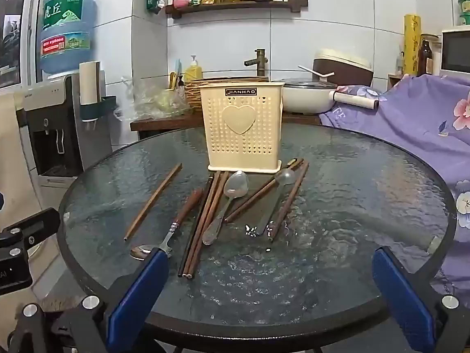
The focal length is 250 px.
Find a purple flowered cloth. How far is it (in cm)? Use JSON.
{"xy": [462, 125], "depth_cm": 64.6}
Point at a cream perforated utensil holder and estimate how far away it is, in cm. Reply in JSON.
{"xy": [242, 114], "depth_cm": 41.0}
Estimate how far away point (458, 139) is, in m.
0.65
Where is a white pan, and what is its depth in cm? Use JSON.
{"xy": [301, 95], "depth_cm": 92.2}
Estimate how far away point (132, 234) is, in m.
0.27
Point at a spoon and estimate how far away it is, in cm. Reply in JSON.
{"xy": [235, 187], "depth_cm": 37.0}
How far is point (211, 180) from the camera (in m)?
0.41
